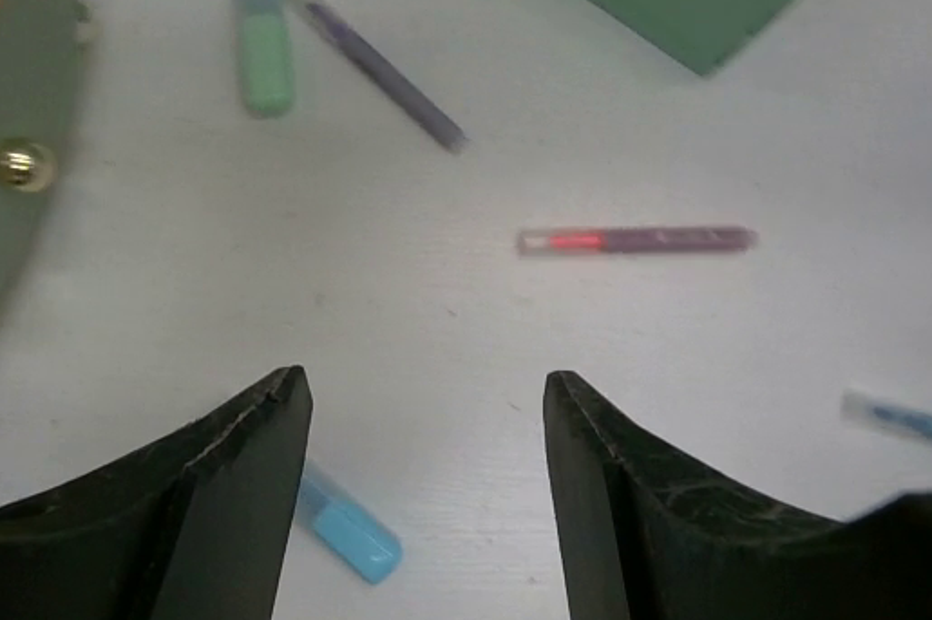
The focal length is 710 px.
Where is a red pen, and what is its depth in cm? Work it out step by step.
Position in the image: (634, 241)
Edges: (518, 242), (755, 238)
Apparent size = √((755 − 518)² + (242 − 238)²) = 237 px
True size ≈ 12.2 cm
Distance from the camera = focal length × true size ÷ apparent size = 710 × 12.2 ÷ 237 = 36.5 cm
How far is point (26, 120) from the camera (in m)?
0.30
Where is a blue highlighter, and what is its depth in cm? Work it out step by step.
Position in the image: (348, 528)
Edges: (325, 544), (360, 505)
Apparent size = √((360 − 325)² + (544 − 505)²) = 52 px
True size ≈ 2.4 cm
Distance from the camera = focal length × true size ÷ apparent size = 710 × 2.4 ÷ 52 = 32.8 cm
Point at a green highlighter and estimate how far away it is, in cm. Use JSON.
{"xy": [261, 2], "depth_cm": 34.9}
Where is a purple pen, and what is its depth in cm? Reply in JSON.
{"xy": [382, 67], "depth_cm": 35.5}
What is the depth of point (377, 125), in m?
0.36
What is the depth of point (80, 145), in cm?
35.3
